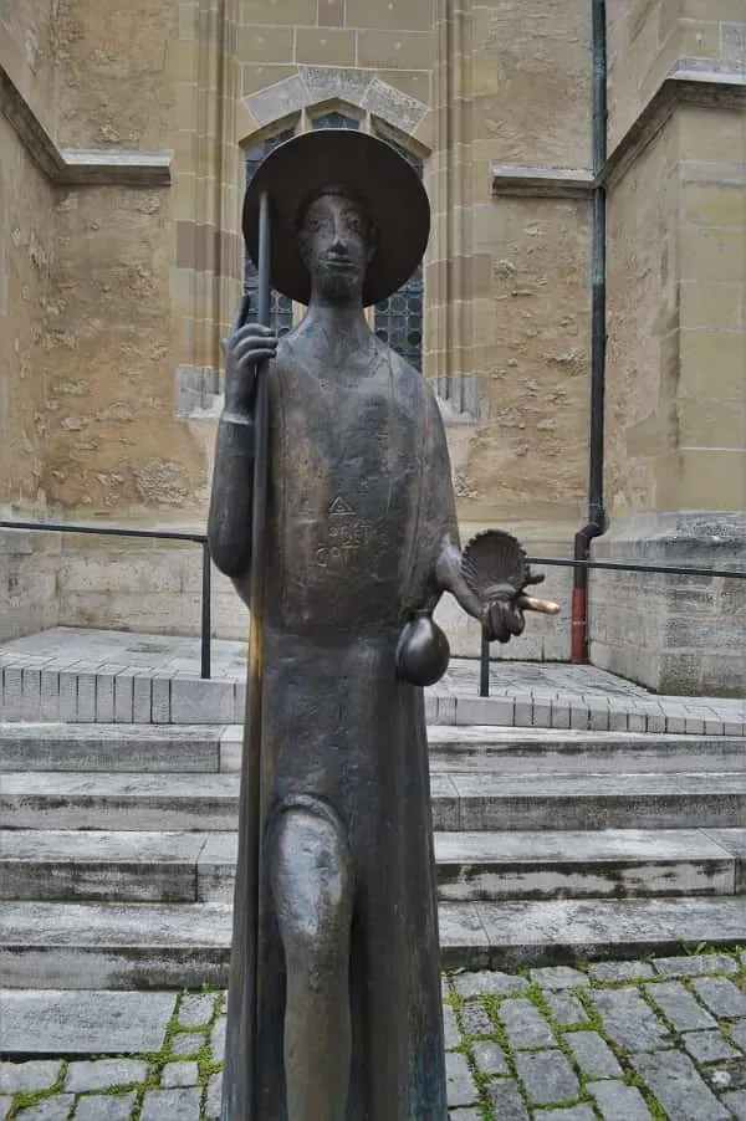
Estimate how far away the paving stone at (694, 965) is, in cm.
337.7
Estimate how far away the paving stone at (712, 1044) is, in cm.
288.7
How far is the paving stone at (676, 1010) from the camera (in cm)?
310.5
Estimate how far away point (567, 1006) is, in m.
3.096
